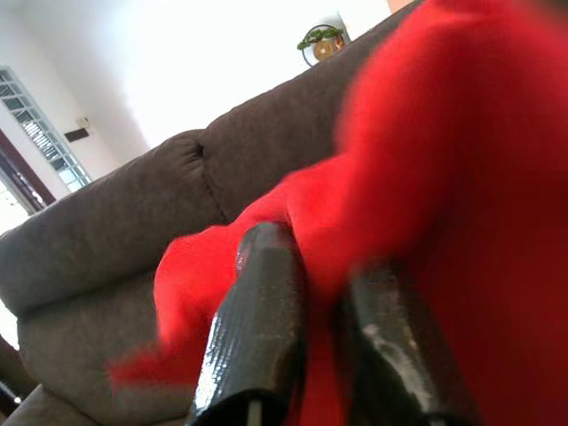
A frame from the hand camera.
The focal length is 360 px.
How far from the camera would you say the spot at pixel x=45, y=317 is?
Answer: It's 0.855 metres away.
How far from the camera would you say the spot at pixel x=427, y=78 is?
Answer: It's 0.062 metres away.
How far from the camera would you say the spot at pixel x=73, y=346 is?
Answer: It's 0.817 metres away.
